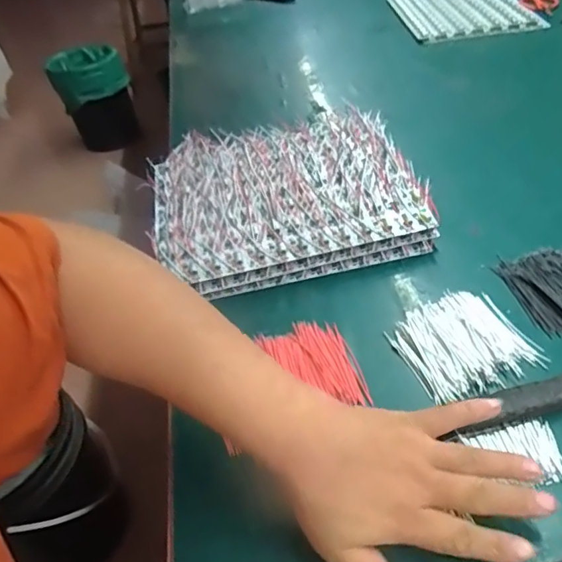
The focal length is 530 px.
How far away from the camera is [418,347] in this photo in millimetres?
446

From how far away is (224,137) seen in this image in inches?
28.41

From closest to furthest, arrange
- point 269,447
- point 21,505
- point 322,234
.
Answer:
1. point 269,447
2. point 322,234
3. point 21,505

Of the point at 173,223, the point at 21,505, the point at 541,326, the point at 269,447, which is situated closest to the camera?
the point at 269,447

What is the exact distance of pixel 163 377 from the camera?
343 mm

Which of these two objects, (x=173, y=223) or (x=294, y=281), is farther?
(x=173, y=223)

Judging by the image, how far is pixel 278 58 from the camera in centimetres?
106.0

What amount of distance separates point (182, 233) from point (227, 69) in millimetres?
617

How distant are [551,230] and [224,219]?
35.9 centimetres

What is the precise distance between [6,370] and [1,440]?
0.130ft

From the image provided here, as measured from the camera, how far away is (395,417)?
0.347 m

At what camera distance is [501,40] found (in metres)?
0.978

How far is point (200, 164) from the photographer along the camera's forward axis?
0.678 metres

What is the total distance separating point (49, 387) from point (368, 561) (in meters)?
0.216

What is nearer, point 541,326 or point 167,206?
point 541,326

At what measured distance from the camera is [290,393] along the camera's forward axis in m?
0.327

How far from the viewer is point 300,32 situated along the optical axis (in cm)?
113.9

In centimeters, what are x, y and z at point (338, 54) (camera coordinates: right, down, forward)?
(11.4, -42.9, 100.1)

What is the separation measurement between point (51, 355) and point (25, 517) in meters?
0.723

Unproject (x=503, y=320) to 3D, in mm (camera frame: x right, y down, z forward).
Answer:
(205, 36, 463)

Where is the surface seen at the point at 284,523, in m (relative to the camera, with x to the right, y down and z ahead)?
(0.004, 0.167, 0.359)

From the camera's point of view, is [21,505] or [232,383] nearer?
[232,383]

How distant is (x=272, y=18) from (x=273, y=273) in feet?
3.072
